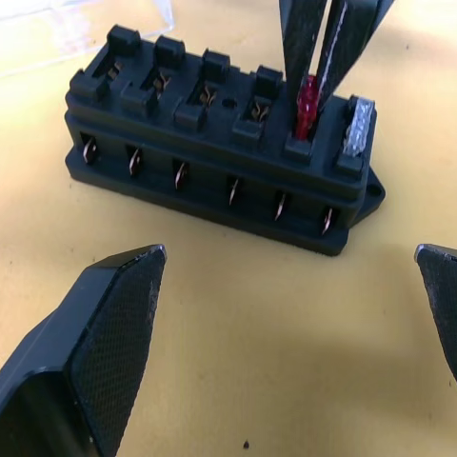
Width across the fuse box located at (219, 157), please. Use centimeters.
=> Approx. 4.5 centimeters
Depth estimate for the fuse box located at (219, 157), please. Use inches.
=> Approx. 4.0 inches
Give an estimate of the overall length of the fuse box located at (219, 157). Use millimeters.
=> Approx. 98 millimeters
